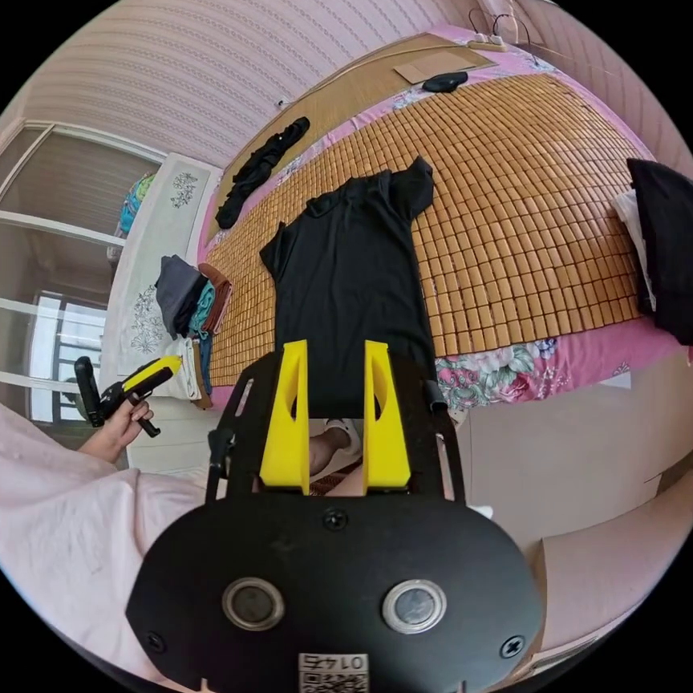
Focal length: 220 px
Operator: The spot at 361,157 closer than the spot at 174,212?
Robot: Yes.
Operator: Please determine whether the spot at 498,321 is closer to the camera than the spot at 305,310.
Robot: Yes.
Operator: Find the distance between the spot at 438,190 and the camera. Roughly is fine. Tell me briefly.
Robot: Maybe 41 centimeters.
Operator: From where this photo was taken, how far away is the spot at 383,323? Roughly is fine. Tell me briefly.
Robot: Roughly 46 centimeters from the viewpoint.
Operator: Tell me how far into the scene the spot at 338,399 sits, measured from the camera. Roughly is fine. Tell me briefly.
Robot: The depth is 51 centimeters.
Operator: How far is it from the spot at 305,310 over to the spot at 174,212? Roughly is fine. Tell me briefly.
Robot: ~158 centimeters
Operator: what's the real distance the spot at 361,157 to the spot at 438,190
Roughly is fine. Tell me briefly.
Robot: 31 centimeters
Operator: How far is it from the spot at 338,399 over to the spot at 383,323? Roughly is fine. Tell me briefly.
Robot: I get 20 centimeters.
